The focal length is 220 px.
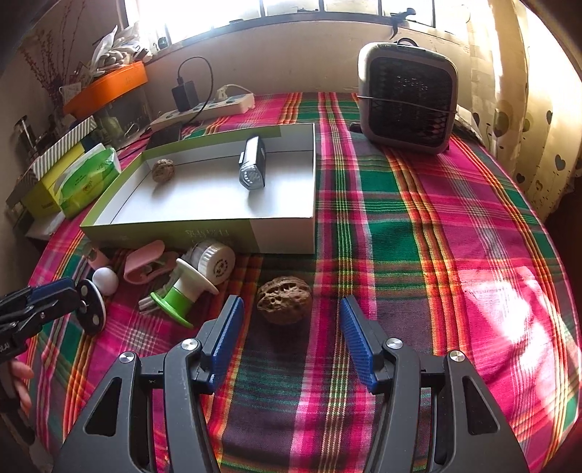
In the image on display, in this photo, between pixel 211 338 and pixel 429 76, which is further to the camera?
pixel 429 76

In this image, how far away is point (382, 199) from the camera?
18.1 centimetres

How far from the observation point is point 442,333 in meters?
0.105

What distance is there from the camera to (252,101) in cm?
40.1

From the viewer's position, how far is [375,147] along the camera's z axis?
0.780 ft

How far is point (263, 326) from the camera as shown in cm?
12.6

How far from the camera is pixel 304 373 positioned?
106mm

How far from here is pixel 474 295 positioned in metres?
0.115

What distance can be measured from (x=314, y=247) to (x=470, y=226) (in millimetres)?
147

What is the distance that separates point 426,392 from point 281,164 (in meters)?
0.232

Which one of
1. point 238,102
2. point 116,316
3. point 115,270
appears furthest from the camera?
point 238,102

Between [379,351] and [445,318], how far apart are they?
0.253 feet

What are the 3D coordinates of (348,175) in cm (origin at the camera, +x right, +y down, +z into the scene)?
(5.8, -6.7, 20.8)

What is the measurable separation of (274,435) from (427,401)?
3.27 inches

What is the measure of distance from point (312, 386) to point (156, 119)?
60.4 centimetres

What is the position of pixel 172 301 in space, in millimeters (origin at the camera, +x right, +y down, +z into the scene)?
(-68, 33, 114)

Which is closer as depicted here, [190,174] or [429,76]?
[429,76]

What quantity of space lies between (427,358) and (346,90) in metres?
0.582

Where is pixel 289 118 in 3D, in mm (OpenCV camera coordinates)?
(0, -210, 331)

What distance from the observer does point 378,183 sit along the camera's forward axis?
0.643 ft

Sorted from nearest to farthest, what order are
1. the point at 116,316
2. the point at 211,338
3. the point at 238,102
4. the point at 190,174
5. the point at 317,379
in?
the point at 211,338, the point at 317,379, the point at 116,316, the point at 190,174, the point at 238,102

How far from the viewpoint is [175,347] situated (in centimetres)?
7.1

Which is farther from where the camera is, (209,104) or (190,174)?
(209,104)
